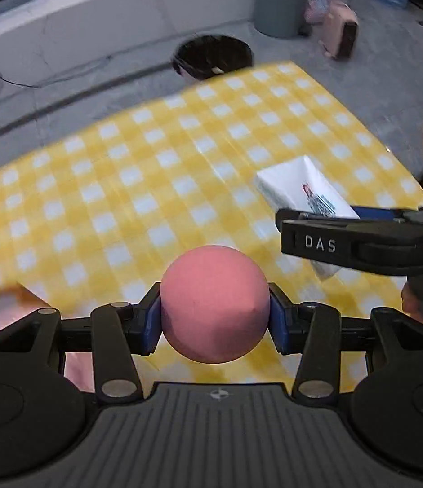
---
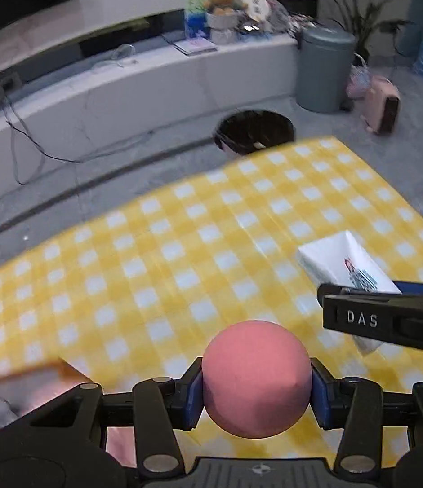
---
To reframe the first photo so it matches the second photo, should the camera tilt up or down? Up
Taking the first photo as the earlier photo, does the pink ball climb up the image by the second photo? No
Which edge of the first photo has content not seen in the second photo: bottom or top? Bottom
